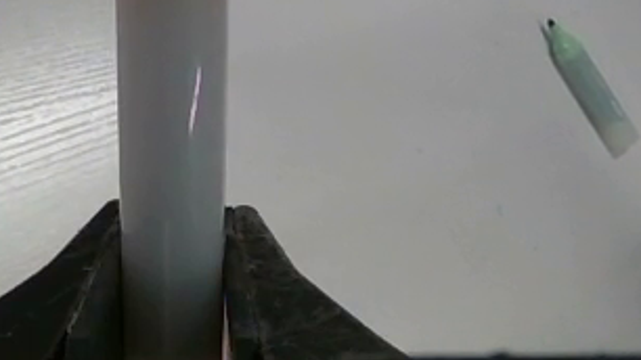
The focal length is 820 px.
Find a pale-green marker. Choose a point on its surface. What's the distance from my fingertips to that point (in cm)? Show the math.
Where the fingertips would meet: pixel (181, 218), depth ≈ 14.9 cm
Pale-green marker: pixel (581, 76), depth ≈ 57.1 cm
Ahead = object depth - fingertip depth = 57.1 - 14.9 = 42.2 cm
Right of the fingertips ≈ 26.3 cm
Down from the fingertips ≈ -5.3 cm
Total distance = √(ahead² + right² + down²) = √(42.2² + 26.3² + (-5.3)²) = 50.0 cm
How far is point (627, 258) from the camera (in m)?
0.533
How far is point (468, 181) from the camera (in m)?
0.493
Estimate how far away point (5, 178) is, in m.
0.365
